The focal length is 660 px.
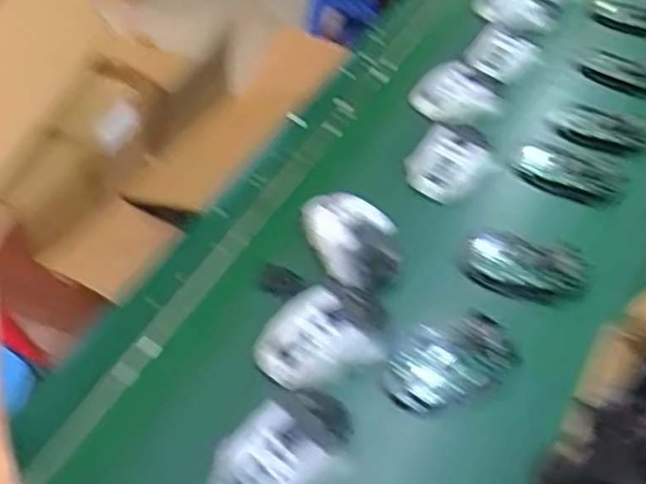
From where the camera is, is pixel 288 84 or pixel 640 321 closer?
pixel 640 321

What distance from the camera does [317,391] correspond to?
0.53 meters

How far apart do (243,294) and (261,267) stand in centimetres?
3.2

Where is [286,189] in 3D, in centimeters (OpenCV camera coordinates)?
(-3.7, -5.3, 67.7)

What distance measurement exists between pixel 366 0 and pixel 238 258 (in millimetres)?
1002

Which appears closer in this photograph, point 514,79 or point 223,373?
point 223,373

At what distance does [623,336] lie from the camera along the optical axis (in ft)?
1.37

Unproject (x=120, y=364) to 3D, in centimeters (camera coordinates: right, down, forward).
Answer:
(-16.5, 10.0, 54.7)

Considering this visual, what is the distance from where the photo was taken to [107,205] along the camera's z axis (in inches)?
42.83

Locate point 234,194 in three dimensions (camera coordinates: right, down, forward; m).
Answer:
(-0.091, -0.049, 0.685)

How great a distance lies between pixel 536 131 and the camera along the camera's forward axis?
2.457 feet

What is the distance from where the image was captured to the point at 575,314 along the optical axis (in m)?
0.60

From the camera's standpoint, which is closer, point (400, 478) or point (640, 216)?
point (400, 478)

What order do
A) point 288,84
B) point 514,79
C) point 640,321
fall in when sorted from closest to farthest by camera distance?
point 640,321 < point 514,79 < point 288,84

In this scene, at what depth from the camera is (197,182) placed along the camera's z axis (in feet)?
5.37

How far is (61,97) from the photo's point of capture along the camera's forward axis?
128.3 centimetres

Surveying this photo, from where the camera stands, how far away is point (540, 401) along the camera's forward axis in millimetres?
534

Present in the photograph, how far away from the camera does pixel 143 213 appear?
106.3cm

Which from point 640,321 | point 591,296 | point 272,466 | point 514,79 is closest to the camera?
point 640,321

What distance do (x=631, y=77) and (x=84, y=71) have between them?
97.2 cm

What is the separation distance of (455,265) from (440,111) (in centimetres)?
21.2

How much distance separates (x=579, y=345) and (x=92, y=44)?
1140 mm

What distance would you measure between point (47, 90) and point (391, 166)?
87.3cm
